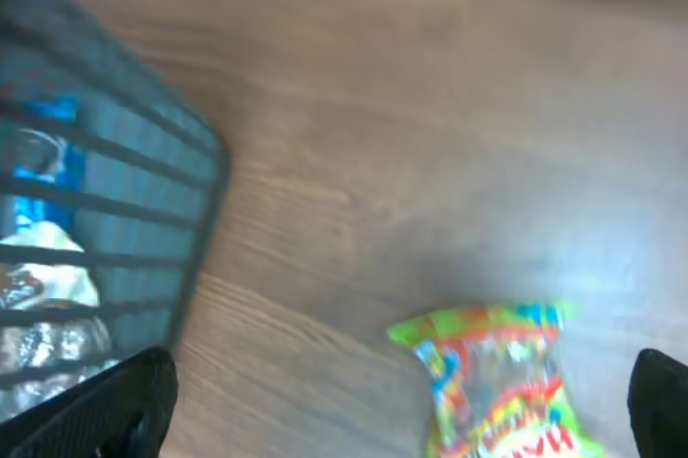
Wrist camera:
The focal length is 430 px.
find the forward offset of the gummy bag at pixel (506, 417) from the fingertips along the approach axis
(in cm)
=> 16.0 cm
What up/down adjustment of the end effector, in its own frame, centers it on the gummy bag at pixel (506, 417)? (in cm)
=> 21.0 cm down
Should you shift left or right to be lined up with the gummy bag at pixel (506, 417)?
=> right
